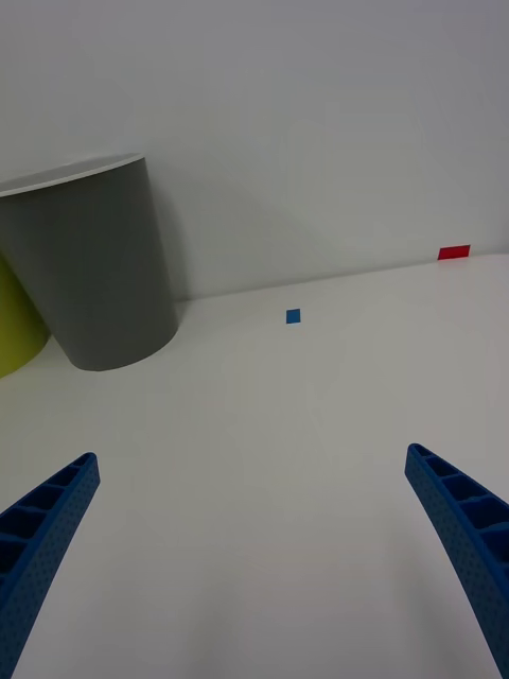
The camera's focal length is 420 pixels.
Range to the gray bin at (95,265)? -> It's about 45cm away.
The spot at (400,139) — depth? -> About 54cm from the camera.
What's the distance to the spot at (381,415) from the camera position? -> Maybe 37cm.
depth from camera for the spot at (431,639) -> The spot at (431,639) sits about 22cm away.
